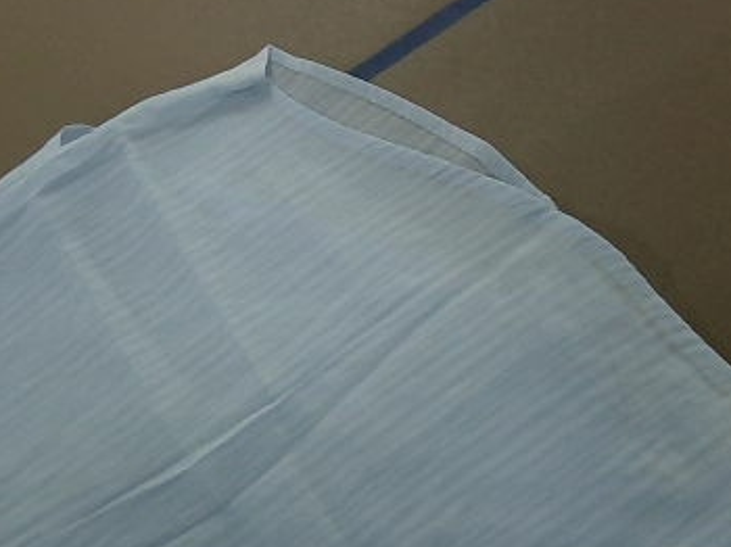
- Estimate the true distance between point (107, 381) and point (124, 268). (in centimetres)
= 5.0
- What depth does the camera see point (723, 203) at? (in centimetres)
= 38.3
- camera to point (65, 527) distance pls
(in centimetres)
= 38.0
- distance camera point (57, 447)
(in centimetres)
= 39.2
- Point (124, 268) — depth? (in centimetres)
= 41.5
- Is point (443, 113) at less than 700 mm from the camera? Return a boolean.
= True
